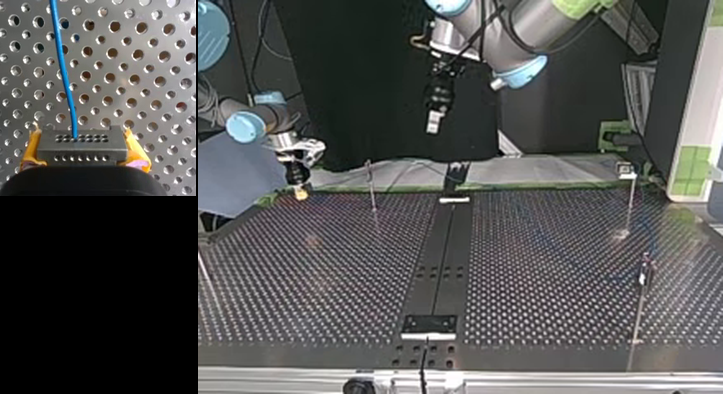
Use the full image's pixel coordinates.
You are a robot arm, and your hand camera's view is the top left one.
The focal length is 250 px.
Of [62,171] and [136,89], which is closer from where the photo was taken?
[62,171]

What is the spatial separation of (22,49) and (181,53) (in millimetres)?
127

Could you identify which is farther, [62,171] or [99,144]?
[99,144]

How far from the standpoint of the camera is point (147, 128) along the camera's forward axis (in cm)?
21.9

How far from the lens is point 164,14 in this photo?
190mm

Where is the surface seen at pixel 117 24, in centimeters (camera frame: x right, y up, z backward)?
(1.5, 5.7, -19.6)

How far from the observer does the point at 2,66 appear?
0.676 feet

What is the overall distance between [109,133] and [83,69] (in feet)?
0.311

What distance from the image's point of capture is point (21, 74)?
207 millimetres

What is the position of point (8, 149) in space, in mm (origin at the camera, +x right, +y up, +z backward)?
(-86, -49, -230)

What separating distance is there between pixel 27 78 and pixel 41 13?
0.055 metres

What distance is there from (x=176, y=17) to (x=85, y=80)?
0.084m

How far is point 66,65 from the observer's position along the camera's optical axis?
204mm

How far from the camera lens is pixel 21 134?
0.229 metres

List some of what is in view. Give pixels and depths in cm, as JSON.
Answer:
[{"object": "perforated table", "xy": [168, 82], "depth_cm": 20.5}, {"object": "connector", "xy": [82, 145], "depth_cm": 11.1}]

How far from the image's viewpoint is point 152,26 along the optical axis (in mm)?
193

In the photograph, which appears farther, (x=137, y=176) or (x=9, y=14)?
(x=9, y=14)

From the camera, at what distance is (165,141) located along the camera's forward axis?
22.1 centimetres
